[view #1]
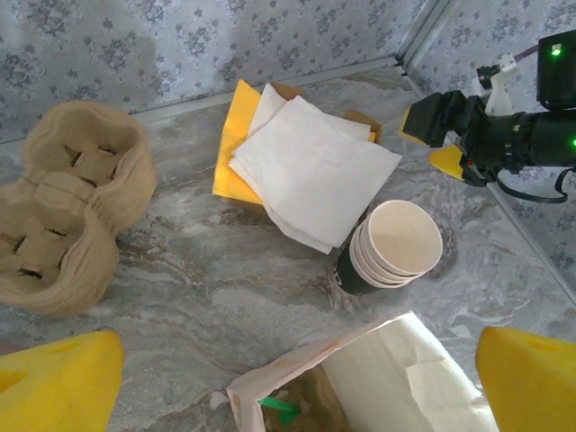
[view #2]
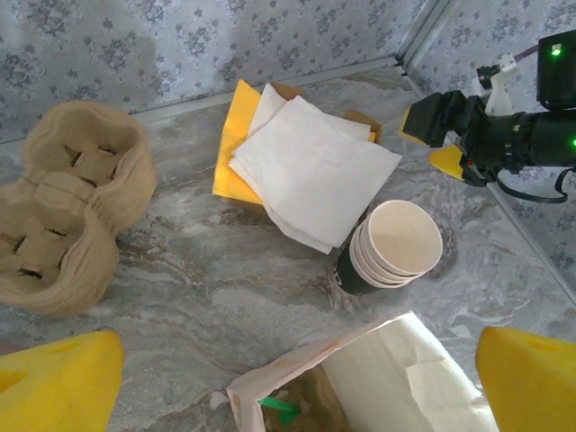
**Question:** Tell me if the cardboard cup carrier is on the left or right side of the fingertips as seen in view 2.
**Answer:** left

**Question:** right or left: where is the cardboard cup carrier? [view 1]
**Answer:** left

